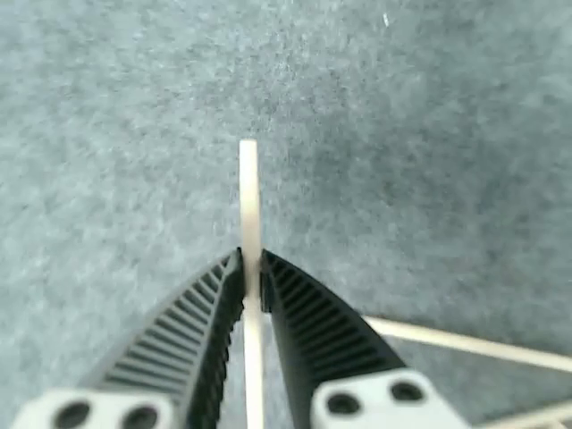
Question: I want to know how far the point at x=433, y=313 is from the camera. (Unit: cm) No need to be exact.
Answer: Maybe 18 cm.

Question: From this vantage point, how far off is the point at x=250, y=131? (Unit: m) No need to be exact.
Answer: The depth is 0.17 m.

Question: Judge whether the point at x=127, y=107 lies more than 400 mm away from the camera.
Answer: no

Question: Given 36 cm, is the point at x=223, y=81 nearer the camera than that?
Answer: yes

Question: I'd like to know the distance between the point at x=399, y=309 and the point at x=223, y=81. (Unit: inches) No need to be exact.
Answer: My estimate is 5 in.

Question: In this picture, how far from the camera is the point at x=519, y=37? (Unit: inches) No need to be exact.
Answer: That's 6 in.

